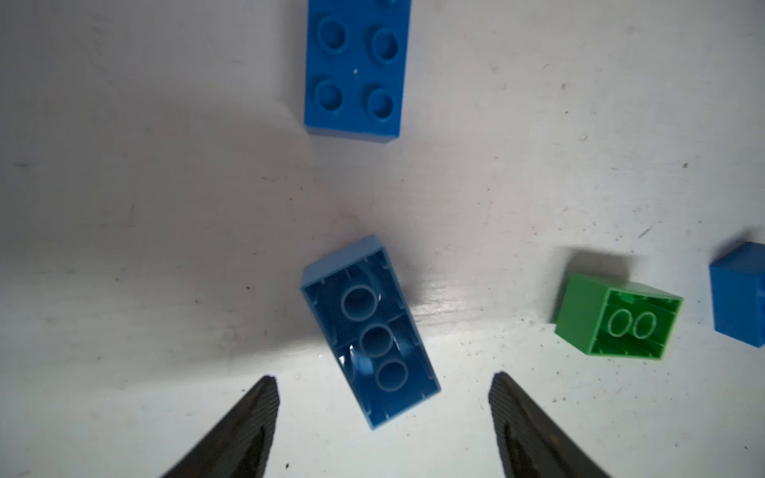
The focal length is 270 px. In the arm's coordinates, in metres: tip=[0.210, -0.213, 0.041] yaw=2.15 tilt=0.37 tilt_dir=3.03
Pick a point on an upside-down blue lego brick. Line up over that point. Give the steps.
Upside-down blue lego brick: at (369, 330)
Spot straight below the gripper: (374, 365)
Error right in the image ~ -0.001 m
Error up in the image ~ 0.011 m
Image right, in the arm's axes = (cos(yaw), sin(yaw)) = (cos(2.15), sin(2.15)) = (-0.547, 0.837)
Image up, in the arm's axes = (-sin(yaw), cos(yaw)) = (-0.837, -0.547)
Move = error right * image right + error up * image up = -0.001 * (-0.547, 0.837) + 0.011 * (-0.837, -0.547) = (-0.009, -0.007) m
Goal = tip + move = (0.210, -0.213) + (-0.009, -0.007) = (0.201, -0.220) m
Length of the move = sqrt((-0.009)**2 + (-0.007)**2) = 0.011 m
Lined up to begin with (within 0.02 m)? 0.011 < 0.02, so yes
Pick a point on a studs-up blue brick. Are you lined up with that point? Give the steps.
Studs-up blue brick: at (354, 70)
Spot straight below the gripper: (374, 365)
Error right in the image ~ -0.006 m
Error up in the image ~ 0.099 m
Image right, in the arm's axes = (cos(yaw), sin(yaw)) = (cos(2.15), sin(2.15)) = (-0.547, 0.837)
Image up, in the arm's axes = (-sin(yaw), cos(yaw)) = (-0.837, -0.547)
Move = error right * image right + error up * image up = -0.006 * (-0.547, 0.837) + 0.099 * (-0.837, -0.547) = (-0.080, -0.059) m
Goal = tip + move = (0.210, -0.213) + (-0.080, -0.059) = (0.130, -0.272) m
Length of the move = sqrt((-0.080)**2 + (-0.059)**2) = 0.099 m
Lined up (within 0.02 m)? 0.099 >= 0.02, so no
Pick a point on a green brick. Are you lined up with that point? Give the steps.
Green brick: at (612, 318)
Spot straight below the gripper: (374, 365)
Error right in the image ~ 0.113 m
Error up in the image ~ 0.006 m
Image right, in the arm's axes = (cos(yaw), sin(yaw)) = (cos(2.15), sin(2.15)) = (-0.547, 0.837)
Image up, in the arm's axes = (-sin(yaw), cos(yaw)) = (-0.837, -0.547)
Move = error right * image right + error up * image up = 0.113 * (-0.547, 0.837) + 0.006 * (-0.837, -0.547) = (-0.067, 0.091) m
Goal = tip + move = (0.210, -0.213) + (-0.067, 0.091) = (0.143, -0.122) m
Length of the move = sqrt((-0.067)**2 + 0.091**2) = 0.113 m
Lined up (within 0.02 m)? 0.113 >= 0.02, so no
